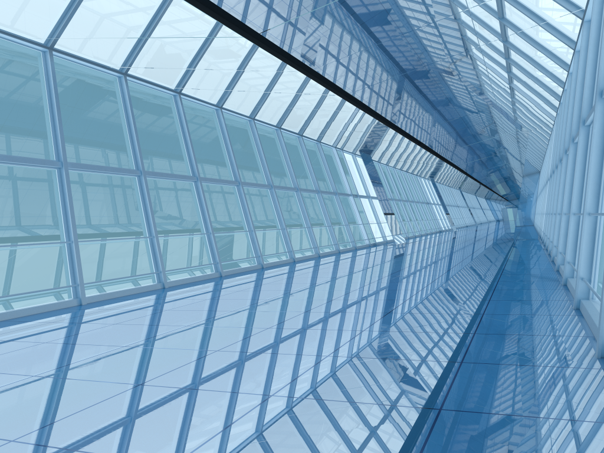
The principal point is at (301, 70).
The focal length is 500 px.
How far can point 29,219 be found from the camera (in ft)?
159

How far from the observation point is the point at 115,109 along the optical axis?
49311mm

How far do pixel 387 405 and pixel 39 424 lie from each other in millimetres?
1936

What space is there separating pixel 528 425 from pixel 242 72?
7.53 m

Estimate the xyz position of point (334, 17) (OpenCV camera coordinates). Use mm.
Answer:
(451, -750, 7001)

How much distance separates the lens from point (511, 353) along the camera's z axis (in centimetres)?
369

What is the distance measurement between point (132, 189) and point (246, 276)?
37.5 m

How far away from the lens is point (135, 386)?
3378 mm

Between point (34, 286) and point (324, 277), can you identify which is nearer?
point (324, 277)

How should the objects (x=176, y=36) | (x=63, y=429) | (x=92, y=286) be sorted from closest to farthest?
(x=63, y=429) < (x=176, y=36) < (x=92, y=286)

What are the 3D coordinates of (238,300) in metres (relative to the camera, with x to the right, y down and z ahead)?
(-0.92, 3.33, 7.24)

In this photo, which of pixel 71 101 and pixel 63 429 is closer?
pixel 63 429

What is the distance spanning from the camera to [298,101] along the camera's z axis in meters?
11.9

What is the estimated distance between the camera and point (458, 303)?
5.95 m

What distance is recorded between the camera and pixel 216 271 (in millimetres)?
11326

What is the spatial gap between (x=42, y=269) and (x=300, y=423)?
52.8 metres

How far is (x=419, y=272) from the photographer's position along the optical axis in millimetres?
9776

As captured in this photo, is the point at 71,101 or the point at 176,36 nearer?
the point at 176,36

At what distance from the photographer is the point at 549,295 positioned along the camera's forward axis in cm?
618

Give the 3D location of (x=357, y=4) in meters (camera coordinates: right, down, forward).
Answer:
(0.76, -0.91, 6.81)

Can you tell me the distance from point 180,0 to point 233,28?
112 cm

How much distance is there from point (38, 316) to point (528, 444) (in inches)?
263

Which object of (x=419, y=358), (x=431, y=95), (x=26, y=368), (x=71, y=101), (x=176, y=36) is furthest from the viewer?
(x=71, y=101)
